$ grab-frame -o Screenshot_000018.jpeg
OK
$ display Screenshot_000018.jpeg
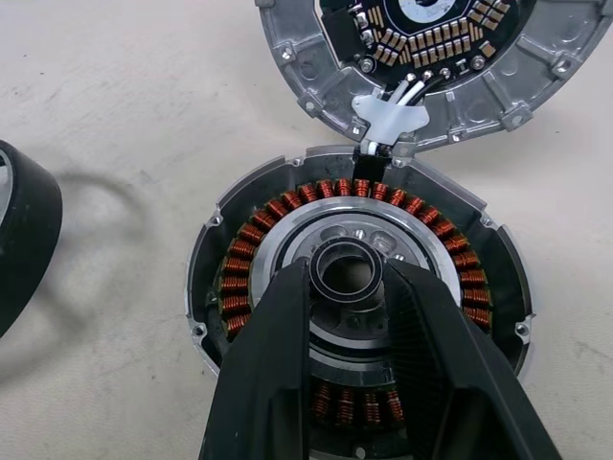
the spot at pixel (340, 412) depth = 8.7 centimeters
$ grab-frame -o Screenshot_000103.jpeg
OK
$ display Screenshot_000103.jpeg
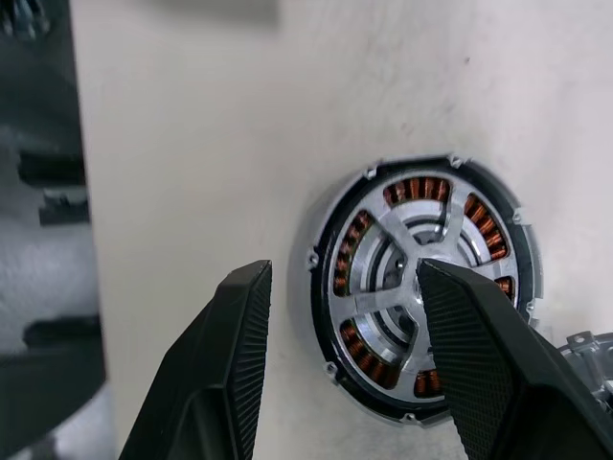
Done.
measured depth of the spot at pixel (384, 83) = 15.5 centimeters
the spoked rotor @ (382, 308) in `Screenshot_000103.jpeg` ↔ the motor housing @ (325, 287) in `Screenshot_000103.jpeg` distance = 2.1 centimeters
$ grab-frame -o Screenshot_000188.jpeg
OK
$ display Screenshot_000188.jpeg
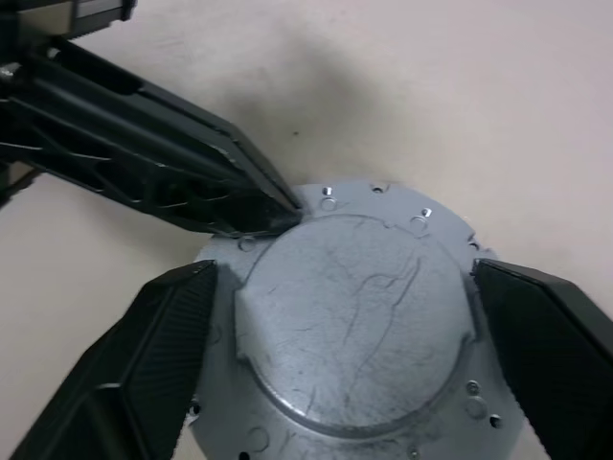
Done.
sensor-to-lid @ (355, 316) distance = 9.0 centimeters
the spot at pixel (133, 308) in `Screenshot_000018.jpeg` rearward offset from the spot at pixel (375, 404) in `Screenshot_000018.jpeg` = 3.7 centimeters
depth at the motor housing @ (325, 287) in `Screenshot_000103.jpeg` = 13.1 centimeters
